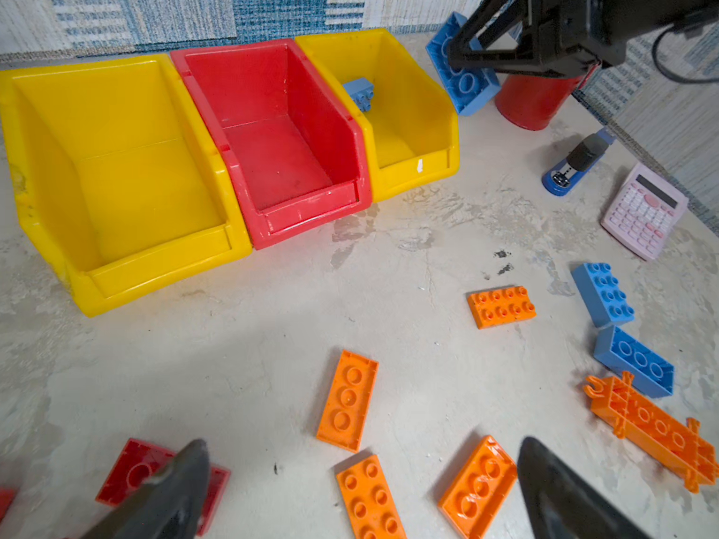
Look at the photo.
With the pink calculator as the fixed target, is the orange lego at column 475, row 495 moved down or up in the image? up
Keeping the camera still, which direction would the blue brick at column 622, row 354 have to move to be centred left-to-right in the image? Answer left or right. left
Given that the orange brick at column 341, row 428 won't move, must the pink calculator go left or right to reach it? left
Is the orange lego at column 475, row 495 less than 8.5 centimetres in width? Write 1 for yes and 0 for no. 1
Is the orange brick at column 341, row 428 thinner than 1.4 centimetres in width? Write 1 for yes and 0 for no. 0
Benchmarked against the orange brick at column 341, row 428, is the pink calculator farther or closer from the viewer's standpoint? farther
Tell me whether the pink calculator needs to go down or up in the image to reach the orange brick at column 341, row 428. down
